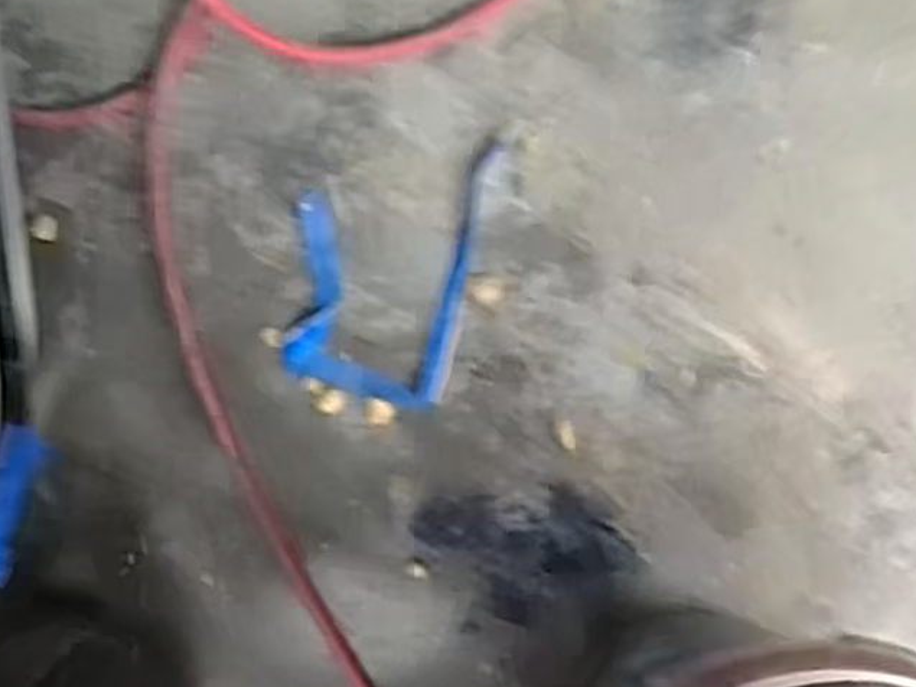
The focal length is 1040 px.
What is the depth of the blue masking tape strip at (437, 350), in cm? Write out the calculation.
Edges: (490, 138), (414, 408)
Real span: about 25.9 cm
Apparent span = sqrt((490 - 414)^2 + (408 - 138)^2) = 280 px
Depth = focal length * real span / apparent span = 1040 * 25.9 / 280 = 96.2 cm
